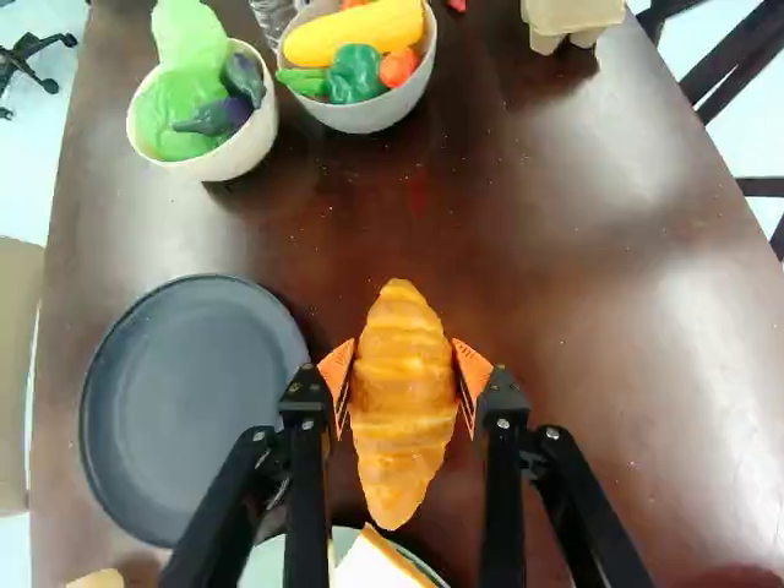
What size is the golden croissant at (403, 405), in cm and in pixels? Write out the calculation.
Physical size ≈ 14.0 cm
Opposite edges: (403, 279), (403, 523)
Size in pixels = 523 − 279 = 244 px
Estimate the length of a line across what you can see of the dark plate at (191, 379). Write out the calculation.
Physical size ≈ 25.5 cm
Opposite edges: (94, 492), (267, 291)
Size in pixels = √((267 − 94)² + (492 − 291)²) = 265 px
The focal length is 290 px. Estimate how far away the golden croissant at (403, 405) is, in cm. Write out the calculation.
Distance from the camera = focal length × physical size / size in pixels = 290 × 14.0 / 244 = 16.6 cm
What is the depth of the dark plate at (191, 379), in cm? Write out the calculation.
Distance from the camera = focal length × physical size / size in pixels = 290 × 25.5 / 265 = 27.9 cm
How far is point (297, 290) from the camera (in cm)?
30.9
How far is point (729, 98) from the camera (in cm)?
37.6
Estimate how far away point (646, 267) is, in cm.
26.8
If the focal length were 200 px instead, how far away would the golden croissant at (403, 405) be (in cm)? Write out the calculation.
Distance from the camera = focal length × physical size / size in pixels = 200 × 14.0 / 244 = 11.5 cm
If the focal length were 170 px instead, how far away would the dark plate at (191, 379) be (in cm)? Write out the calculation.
Distance from the camera = focal length × physical size / size in pixels = 170 × 25.5 / 265 = 16.4 cm
